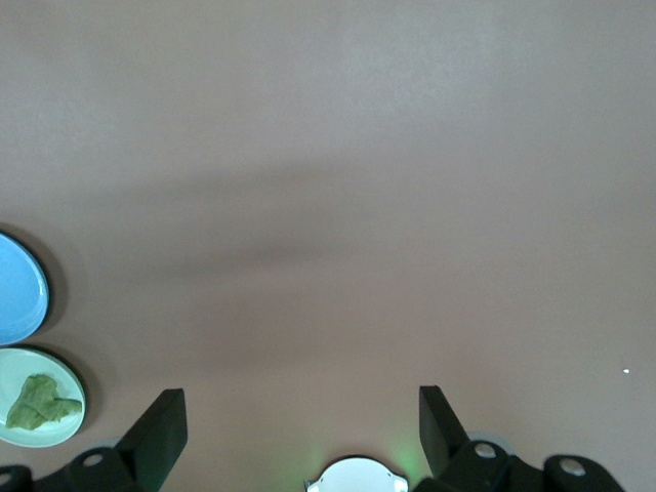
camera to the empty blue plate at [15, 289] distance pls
Approx. 61.1 cm

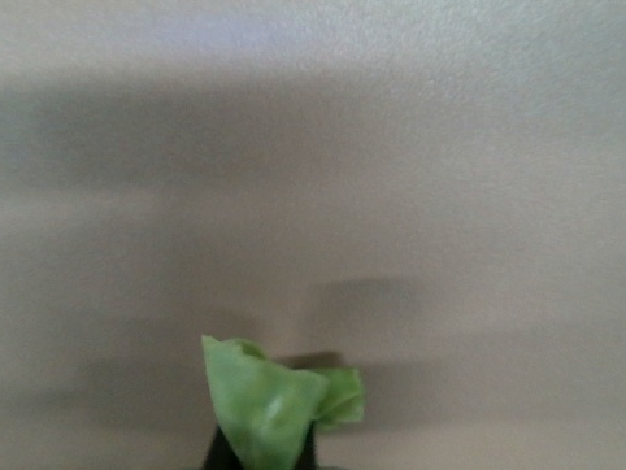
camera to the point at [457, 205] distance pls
Approx. 14.8 cm

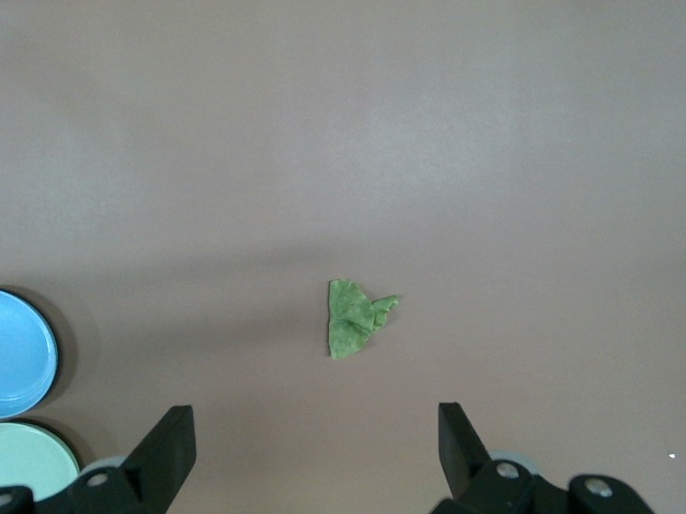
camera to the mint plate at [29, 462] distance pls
Approx. 63.4 cm

